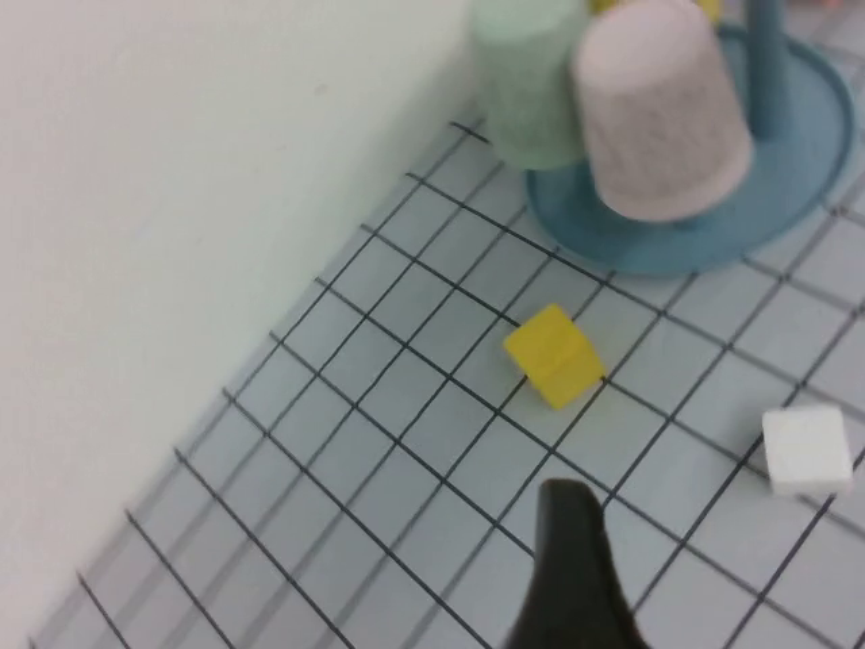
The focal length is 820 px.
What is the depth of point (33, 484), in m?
0.54
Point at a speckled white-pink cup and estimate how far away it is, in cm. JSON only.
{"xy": [658, 114], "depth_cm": 37.4}
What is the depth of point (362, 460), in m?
0.53
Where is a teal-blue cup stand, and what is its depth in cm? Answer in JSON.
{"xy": [798, 162], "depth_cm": 48.7}
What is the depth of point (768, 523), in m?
0.40
